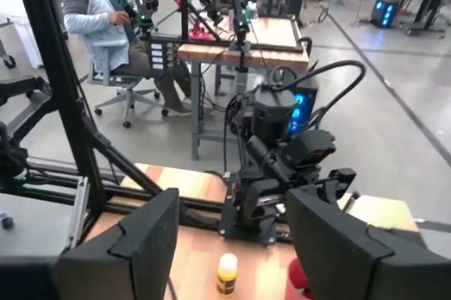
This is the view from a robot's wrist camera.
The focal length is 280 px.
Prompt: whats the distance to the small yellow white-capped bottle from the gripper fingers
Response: The fingertips are 415mm from the small yellow white-capped bottle.

